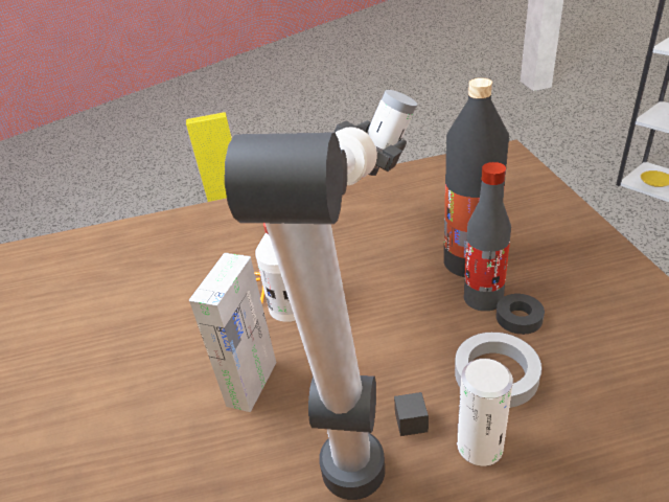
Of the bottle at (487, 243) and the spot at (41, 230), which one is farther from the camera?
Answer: the spot at (41, 230)
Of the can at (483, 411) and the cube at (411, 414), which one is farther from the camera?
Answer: the cube
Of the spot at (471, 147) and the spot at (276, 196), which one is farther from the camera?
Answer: the spot at (471, 147)
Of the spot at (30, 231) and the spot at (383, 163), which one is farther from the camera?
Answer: the spot at (30, 231)
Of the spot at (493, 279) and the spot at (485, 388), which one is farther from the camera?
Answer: the spot at (493, 279)
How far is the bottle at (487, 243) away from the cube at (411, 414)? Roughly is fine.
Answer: 258 millimeters
